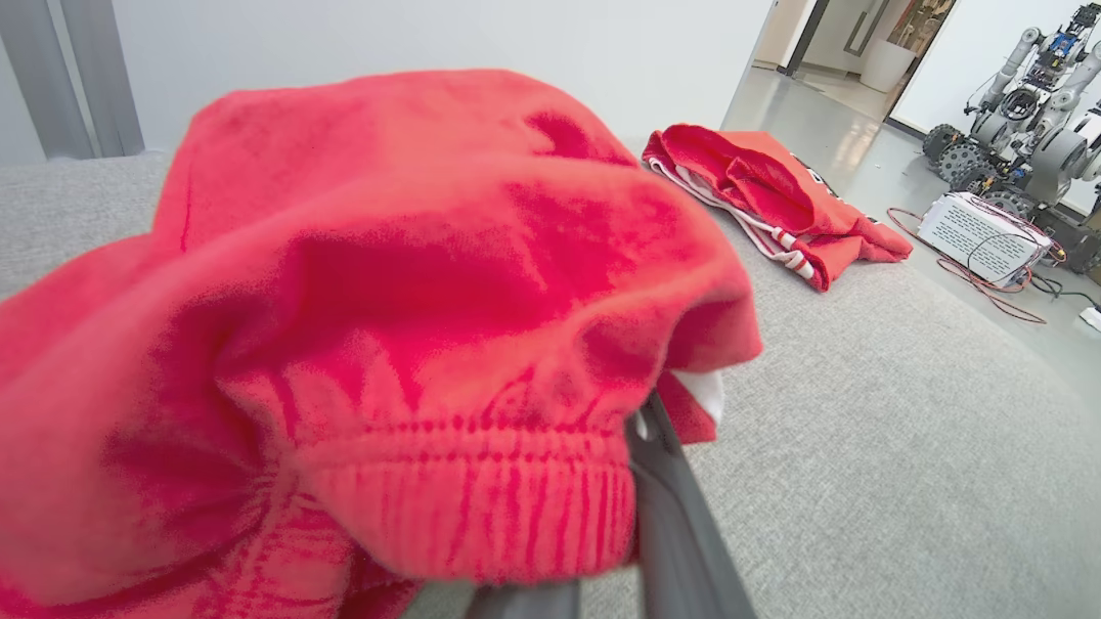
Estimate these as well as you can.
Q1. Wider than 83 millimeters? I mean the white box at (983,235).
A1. yes

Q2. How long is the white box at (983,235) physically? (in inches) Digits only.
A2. 13.6

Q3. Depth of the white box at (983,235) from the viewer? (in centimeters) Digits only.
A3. 146.0

